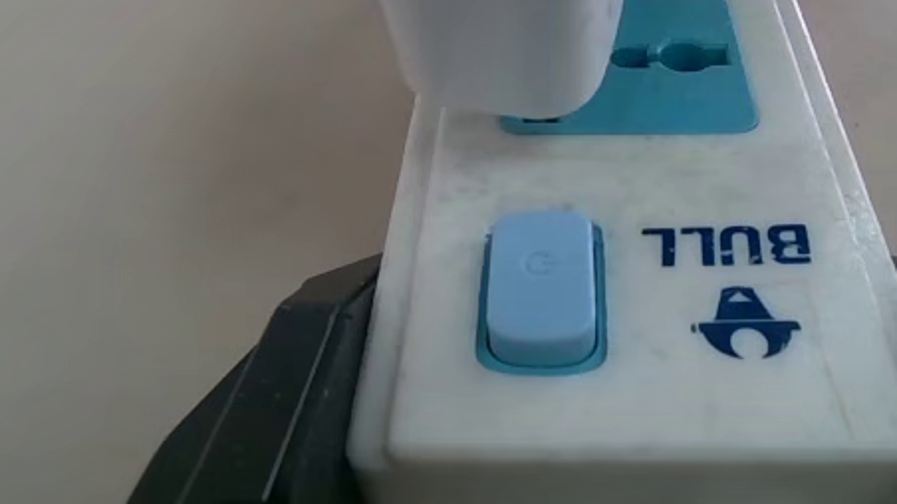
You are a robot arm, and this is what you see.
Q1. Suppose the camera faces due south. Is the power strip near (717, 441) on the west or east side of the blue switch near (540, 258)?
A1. west

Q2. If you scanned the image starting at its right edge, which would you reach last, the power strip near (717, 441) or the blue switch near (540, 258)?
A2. the blue switch

